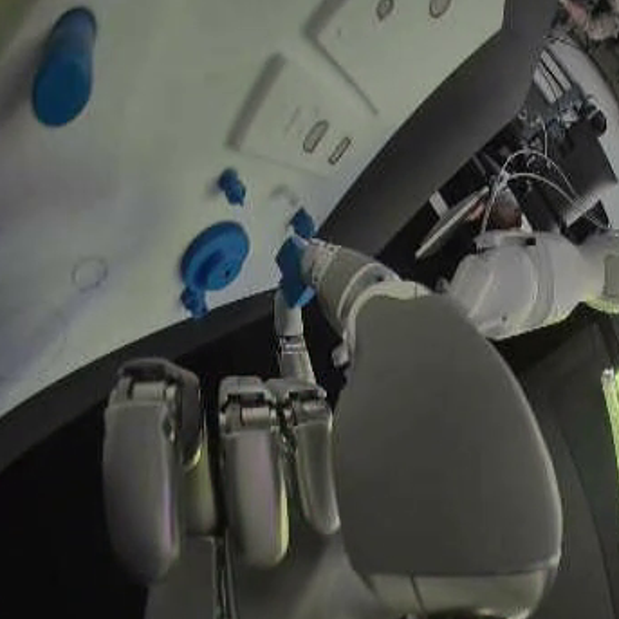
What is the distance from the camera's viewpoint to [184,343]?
300mm

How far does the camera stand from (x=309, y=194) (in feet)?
0.769

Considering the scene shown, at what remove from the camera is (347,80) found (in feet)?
0.459

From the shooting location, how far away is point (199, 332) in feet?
1.023

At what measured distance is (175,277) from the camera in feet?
0.622

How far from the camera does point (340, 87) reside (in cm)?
14.2

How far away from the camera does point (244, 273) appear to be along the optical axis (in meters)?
0.270

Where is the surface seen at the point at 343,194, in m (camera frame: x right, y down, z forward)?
(0.038, -0.111, 0.280)

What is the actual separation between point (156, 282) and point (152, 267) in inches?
0.63

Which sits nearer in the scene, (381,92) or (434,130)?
(381,92)

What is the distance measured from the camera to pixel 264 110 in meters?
0.125

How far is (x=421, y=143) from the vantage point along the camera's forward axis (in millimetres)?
281

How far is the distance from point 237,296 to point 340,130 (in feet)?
0.639

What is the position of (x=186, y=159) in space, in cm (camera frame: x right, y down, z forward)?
(-7.0, -6.9, 12.3)

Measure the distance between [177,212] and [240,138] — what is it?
2.16 inches

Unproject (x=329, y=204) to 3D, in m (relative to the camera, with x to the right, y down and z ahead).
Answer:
(0.021, -0.099, 0.279)

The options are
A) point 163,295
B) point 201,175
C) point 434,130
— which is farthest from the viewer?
point 434,130

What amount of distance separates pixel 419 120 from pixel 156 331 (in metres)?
0.335

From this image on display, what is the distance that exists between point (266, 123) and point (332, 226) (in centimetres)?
21.1

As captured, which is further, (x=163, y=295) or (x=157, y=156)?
(x=163, y=295)

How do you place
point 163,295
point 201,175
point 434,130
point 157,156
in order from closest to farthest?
point 157,156 → point 201,175 → point 163,295 → point 434,130

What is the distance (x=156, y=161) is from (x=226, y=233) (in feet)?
0.254
